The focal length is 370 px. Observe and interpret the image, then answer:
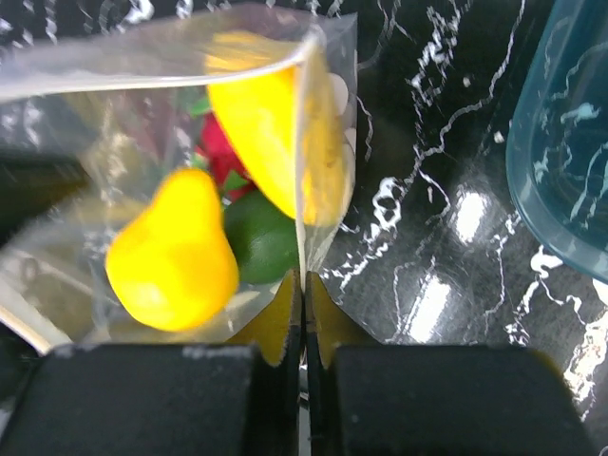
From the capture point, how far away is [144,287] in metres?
0.185

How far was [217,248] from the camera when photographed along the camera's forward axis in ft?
0.674

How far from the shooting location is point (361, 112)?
1.028ft

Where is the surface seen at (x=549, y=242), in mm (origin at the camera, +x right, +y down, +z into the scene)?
(183, 8, 279)

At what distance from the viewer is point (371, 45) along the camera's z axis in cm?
30.2

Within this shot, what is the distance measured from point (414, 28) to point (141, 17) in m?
0.273

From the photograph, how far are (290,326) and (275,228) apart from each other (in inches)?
5.72

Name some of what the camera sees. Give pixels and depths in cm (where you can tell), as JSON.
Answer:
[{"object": "yellow fruits", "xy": [171, 256], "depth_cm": 19.0}, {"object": "basket", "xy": [560, 142], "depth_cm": 26.7}, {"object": "pink-red dragon fruit", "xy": [220, 144]}]

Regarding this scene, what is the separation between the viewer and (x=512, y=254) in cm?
28.9

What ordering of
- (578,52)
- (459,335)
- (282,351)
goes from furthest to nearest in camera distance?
1. (459,335)
2. (578,52)
3. (282,351)

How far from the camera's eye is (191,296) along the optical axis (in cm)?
19.3

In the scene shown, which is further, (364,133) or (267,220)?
(364,133)

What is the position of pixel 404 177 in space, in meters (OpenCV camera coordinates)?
(0.080, -0.046, 0.309)

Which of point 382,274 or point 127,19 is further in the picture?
point 127,19

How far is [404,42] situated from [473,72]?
5.9 cm

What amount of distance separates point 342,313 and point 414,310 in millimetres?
243

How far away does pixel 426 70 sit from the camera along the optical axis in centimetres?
29.1

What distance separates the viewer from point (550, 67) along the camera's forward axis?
202 mm
